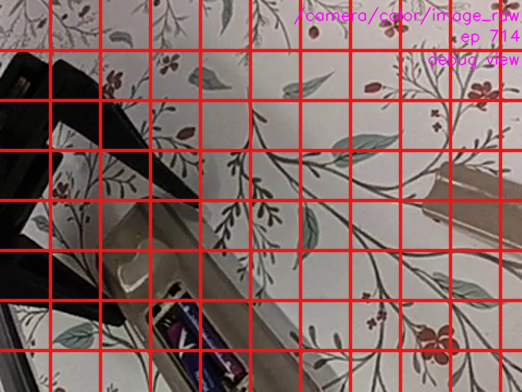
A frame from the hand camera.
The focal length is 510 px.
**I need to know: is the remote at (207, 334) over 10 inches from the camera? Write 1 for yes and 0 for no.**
0

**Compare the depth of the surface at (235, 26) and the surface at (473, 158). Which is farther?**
surface at (235, 26)

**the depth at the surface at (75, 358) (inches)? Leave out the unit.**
9.8

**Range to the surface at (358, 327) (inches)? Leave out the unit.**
7.5

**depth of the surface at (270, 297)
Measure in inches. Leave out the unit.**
8.4

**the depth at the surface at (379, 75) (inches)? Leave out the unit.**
8.9

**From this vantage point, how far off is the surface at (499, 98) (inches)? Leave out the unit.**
7.7

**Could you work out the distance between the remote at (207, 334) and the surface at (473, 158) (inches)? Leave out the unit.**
5.0

